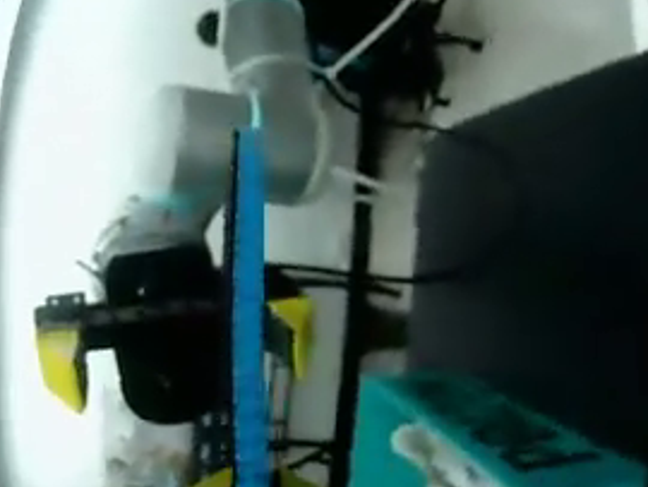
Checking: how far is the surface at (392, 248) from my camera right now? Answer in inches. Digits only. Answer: 118.6
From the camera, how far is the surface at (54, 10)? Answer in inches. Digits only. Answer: 110.6
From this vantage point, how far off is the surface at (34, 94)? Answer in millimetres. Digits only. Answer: 2818
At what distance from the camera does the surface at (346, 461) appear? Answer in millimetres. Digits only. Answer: 3294
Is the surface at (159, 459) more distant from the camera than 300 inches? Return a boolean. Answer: false
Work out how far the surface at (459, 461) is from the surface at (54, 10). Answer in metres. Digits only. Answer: 3.514
